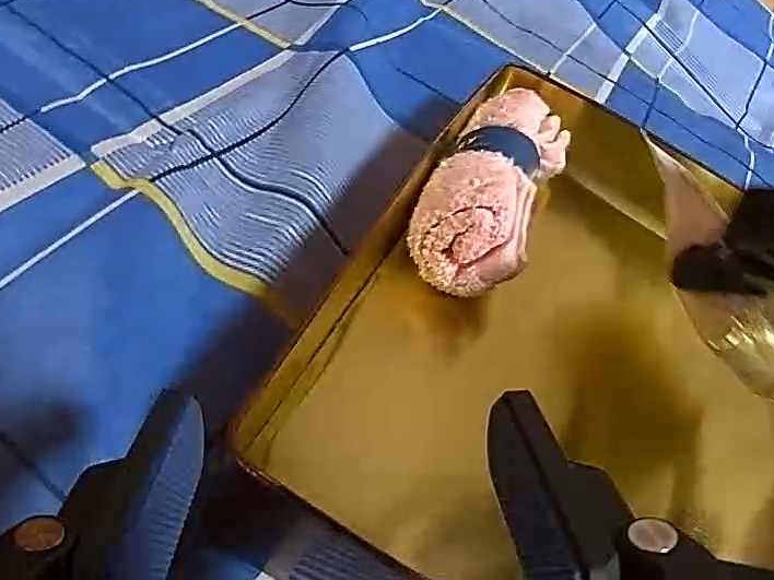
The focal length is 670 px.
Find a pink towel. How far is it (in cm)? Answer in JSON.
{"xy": [470, 213], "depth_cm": 25.5}
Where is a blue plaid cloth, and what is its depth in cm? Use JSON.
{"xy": [33, 129], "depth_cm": 27.8}
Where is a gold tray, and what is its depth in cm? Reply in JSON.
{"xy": [367, 419], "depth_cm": 22.5}
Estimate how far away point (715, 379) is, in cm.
28.7
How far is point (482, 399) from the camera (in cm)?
24.5
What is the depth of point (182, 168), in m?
0.287
